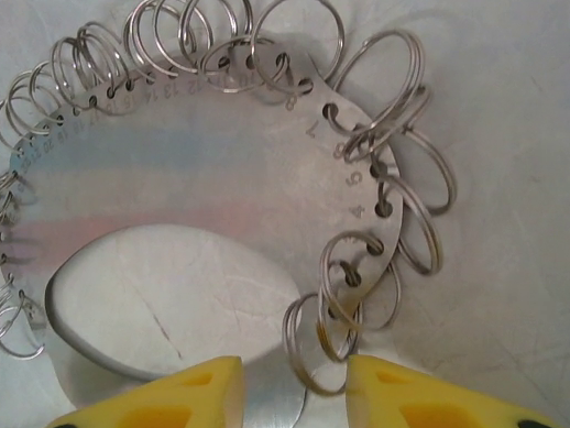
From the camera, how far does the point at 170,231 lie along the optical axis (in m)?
0.14

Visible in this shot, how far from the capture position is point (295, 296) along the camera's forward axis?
0.377 feet

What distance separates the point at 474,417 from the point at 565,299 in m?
0.04

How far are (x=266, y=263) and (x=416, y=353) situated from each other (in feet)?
0.15

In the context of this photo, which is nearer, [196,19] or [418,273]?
[418,273]

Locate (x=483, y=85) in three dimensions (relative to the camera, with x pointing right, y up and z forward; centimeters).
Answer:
(4.2, 2.7, 9.0)

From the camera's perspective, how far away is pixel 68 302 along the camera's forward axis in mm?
167

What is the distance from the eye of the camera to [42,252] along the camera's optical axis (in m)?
0.17

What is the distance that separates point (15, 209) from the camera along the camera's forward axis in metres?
0.18

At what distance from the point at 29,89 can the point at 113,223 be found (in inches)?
2.98

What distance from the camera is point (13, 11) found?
18.3cm

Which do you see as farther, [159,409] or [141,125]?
[141,125]

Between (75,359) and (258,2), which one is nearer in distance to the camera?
(258,2)

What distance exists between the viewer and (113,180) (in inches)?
5.96

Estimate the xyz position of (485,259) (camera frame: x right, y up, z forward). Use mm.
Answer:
(42, -10, 91)

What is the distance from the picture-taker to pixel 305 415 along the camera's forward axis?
4.50 inches

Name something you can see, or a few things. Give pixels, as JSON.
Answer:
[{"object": "keyring", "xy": [193, 180]}]

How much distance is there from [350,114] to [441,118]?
0.071 ft
